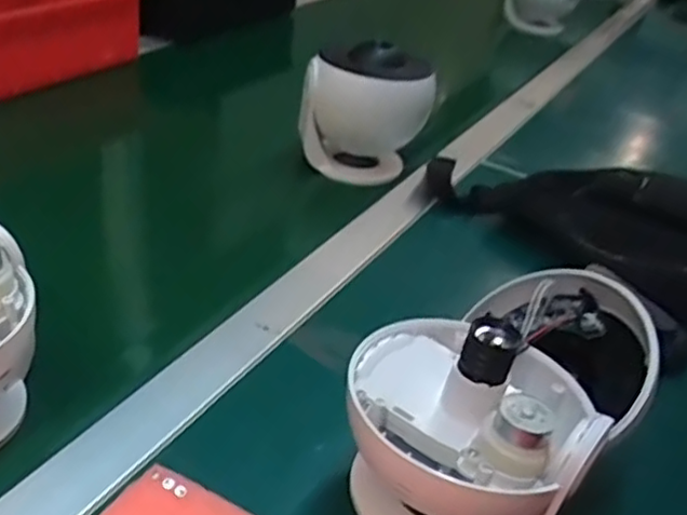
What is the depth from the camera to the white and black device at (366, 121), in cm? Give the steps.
Opposite edges: (366, 40), (366, 186)
Actual size parallel to the image plane ≈ 13.7 cm
Size in the image = 186 − 40 = 146 px
Focal length ≈ 720 px
Depth = focal length × actual size / size in the image = 720 × 13.7 / 146 = 67.6 cm
